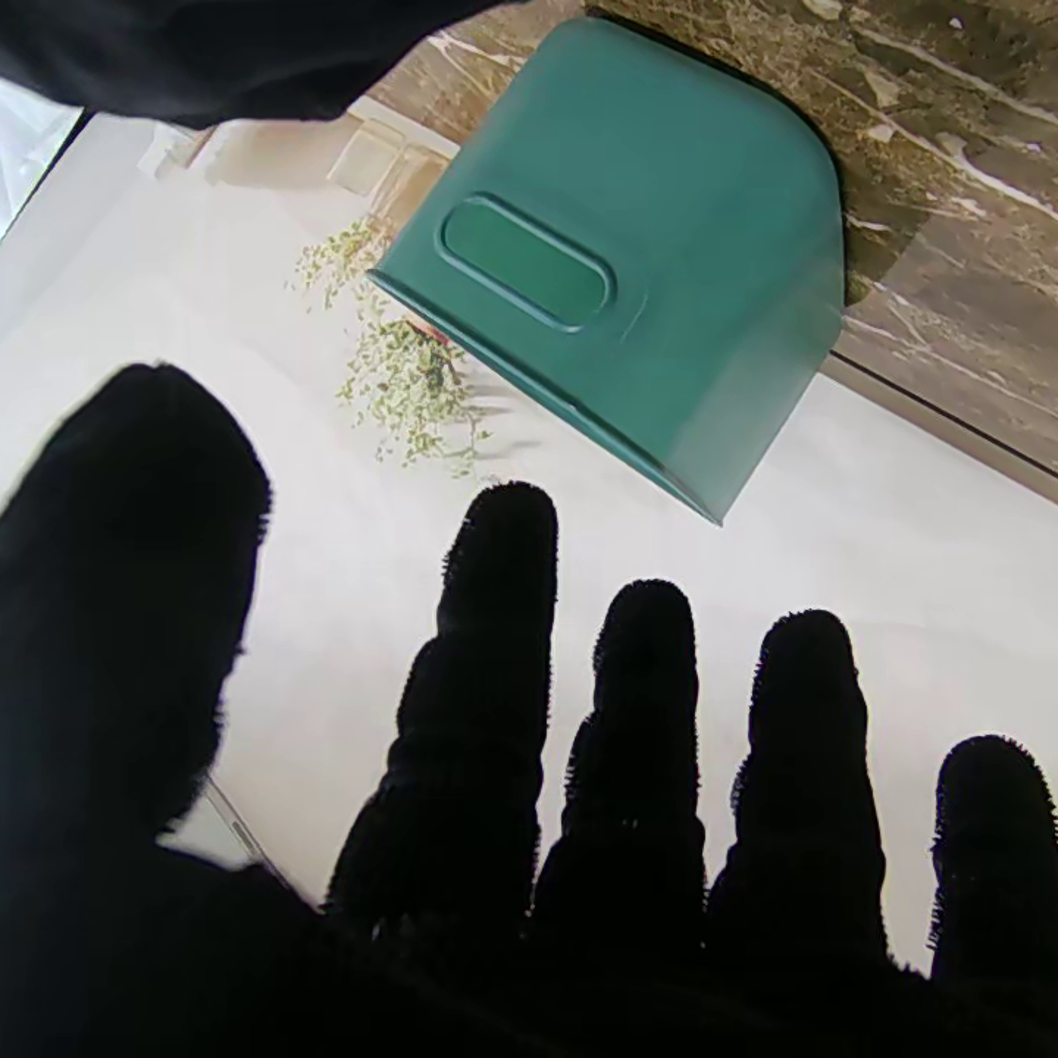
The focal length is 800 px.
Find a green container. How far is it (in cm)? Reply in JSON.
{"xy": [632, 279], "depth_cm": 30.1}
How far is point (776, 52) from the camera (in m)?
0.284
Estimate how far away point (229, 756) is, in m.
0.805
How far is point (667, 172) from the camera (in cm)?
30.7
